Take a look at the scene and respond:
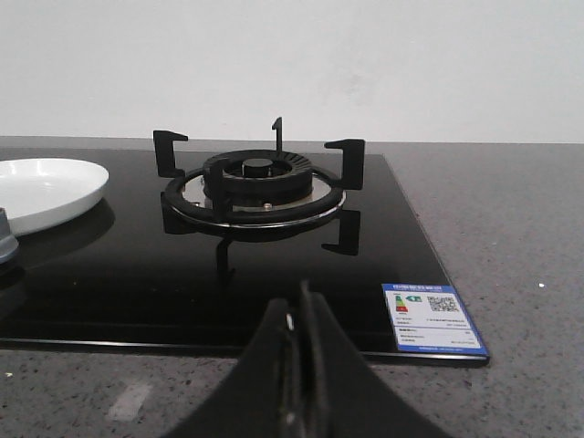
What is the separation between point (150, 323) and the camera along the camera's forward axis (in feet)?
0.86

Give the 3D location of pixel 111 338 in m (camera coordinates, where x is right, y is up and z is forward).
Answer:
(-0.097, -0.072, 0.249)

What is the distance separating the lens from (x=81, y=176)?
1.569ft

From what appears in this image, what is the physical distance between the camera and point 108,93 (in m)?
0.70

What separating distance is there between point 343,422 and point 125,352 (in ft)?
0.70

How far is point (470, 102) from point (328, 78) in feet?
0.72

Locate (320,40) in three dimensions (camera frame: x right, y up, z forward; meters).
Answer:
(0.046, 0.245, 0.658)

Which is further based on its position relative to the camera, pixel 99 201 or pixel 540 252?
pixel 99 201

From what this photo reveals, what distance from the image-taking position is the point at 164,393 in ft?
0.71

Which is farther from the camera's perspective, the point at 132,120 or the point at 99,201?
the point at 132,120

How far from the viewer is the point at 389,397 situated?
0.07 m

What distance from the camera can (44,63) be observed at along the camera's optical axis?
685 millimetres

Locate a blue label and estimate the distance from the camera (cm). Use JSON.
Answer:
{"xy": [433, 318], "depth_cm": 26.6}

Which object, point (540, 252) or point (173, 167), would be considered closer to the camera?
point (540, 252)

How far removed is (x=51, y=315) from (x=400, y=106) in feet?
1.88

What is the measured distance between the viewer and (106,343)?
24.5 cm

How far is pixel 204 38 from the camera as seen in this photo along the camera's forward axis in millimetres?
664

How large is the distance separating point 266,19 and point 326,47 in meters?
0.09
